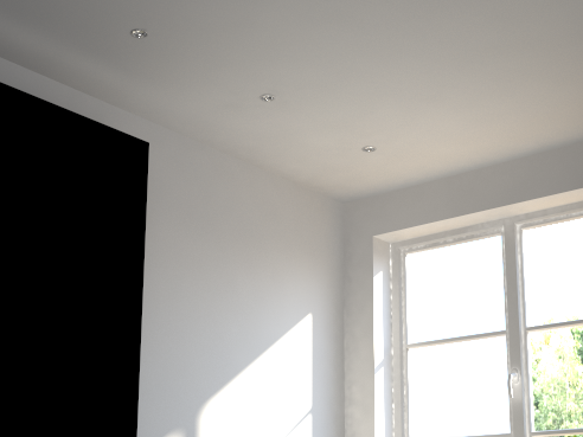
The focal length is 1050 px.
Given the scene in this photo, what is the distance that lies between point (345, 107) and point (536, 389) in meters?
8.40

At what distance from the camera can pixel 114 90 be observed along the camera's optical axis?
410 cm

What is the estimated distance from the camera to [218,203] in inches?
181

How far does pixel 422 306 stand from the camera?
5.12 metres

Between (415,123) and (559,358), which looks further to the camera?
(559,358)

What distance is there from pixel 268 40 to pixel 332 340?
182 cm

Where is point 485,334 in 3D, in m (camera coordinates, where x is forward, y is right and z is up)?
(4.85, 0.88, -0.53)

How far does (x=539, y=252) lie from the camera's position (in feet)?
40.7

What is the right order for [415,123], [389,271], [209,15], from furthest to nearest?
1. [389,271]
2. [415,123]
3. [209,15]

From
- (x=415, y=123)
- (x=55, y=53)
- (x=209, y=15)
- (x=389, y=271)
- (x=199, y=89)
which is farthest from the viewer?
(x=389, y=271)

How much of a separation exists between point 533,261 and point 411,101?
8545 millimetres

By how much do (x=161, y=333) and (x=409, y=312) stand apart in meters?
1.47

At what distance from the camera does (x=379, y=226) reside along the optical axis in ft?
17.0

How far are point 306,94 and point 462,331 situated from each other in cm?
149

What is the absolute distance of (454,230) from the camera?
508 cm

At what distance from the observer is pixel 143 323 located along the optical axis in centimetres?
411

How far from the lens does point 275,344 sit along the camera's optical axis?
472 centimetres

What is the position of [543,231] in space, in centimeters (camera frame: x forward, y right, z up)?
(1249, 292, -16)

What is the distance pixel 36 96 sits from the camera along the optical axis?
392cm

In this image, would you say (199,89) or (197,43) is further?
(199,89)

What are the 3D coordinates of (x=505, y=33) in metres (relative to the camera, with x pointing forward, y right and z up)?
(3.70, 0.72, 0.62)

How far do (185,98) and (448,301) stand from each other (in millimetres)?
1690

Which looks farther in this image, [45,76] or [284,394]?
[284,394]
